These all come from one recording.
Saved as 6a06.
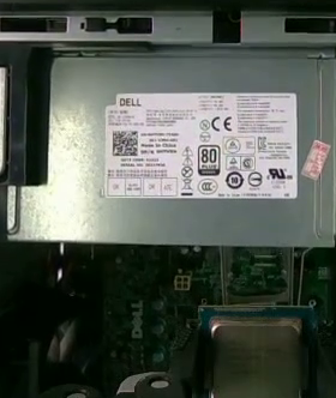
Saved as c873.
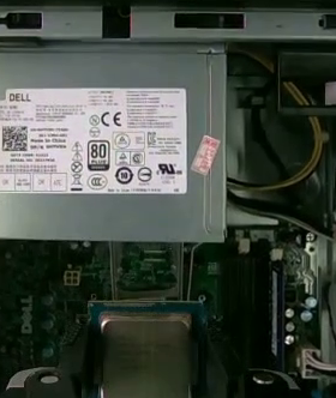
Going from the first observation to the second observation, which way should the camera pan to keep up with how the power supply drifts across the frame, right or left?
Left.

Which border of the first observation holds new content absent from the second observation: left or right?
Left.

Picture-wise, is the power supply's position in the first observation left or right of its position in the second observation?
Right.

